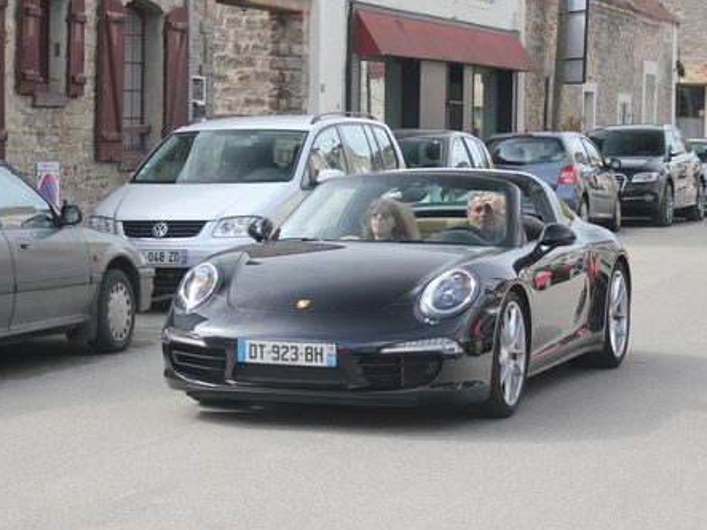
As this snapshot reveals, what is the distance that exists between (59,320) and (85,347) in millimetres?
1169

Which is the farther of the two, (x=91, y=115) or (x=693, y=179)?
(x=693, y=179)

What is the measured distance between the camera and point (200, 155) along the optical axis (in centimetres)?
1482

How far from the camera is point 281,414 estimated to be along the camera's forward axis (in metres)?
8.06

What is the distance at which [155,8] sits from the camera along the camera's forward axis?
21045mm

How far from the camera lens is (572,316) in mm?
9320

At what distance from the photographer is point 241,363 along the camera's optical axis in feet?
25.1

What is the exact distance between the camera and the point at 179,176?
14572 mm

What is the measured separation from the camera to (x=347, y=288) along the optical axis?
7.76m

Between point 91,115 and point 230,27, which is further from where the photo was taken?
point 230,27

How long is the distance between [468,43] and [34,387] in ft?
77.9

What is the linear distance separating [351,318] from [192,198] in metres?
6.40

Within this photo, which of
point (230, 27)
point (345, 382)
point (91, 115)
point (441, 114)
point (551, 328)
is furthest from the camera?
point (441, 114)

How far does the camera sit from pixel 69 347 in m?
11.3

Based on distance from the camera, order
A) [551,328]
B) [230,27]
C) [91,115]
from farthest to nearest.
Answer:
[230,27], [91,115], [551,328]

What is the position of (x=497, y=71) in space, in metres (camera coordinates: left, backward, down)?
(-3.37, -35.35, -4.55)

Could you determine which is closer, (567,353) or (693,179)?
(567,353)

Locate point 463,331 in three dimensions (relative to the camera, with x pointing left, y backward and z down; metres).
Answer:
(-0.55, -7.56, 0.33)

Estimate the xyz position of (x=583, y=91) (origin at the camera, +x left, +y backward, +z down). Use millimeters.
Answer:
(-6219, -40810, -4687)

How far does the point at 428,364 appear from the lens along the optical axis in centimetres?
749

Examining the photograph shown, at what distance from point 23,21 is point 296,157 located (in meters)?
4.99

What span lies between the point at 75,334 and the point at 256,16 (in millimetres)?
16319

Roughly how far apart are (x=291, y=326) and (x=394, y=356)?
551 mm
